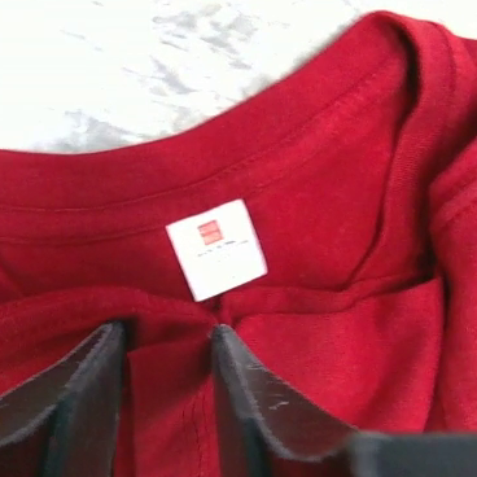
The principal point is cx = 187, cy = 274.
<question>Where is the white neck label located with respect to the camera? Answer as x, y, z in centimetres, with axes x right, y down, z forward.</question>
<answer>(0.9, -0.8, 16.2)</answer>
